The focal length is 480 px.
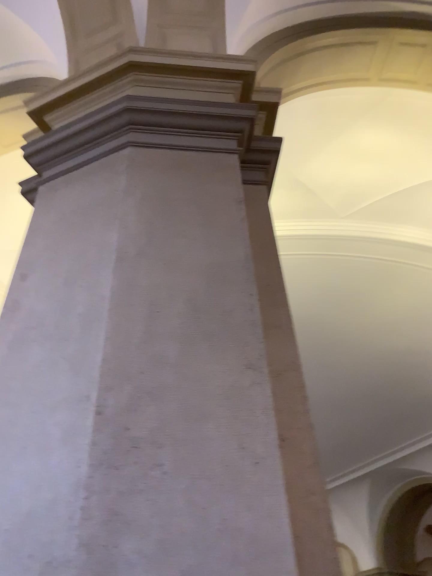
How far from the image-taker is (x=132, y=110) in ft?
8.28

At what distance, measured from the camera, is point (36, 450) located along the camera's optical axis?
144cm

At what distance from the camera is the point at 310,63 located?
4273 millimetres

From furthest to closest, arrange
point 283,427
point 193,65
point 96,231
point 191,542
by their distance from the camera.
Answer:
1. point 193,65
2. point 96,231
3. point 283,427
4. point 191,542

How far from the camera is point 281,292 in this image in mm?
2109

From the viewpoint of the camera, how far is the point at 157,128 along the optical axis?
98.5 inches

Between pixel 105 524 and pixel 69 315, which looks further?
pixel 69 315

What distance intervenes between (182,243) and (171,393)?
0.70m

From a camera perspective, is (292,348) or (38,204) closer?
(292,348)

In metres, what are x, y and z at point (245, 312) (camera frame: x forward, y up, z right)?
(1.74, -0.09, 0.10)

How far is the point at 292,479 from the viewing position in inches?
60.2

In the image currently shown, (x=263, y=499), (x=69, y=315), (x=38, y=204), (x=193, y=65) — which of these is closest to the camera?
(x=263, y=499)

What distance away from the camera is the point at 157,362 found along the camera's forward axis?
157cm

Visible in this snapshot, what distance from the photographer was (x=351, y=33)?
4.20m

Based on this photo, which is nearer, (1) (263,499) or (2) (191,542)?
(2) (191,542)

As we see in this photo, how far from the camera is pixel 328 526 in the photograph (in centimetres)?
148

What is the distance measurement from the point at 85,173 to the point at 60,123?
0.66 m

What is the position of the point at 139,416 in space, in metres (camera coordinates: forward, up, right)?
(1.43, -0.39, -0.23)

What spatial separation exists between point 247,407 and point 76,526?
58cm

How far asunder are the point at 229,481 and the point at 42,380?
0.72 m

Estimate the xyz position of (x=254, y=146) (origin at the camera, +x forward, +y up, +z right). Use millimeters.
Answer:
(2654, 776, 207)

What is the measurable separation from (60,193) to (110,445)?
1.46 metres

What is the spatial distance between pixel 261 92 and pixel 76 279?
1845 mm
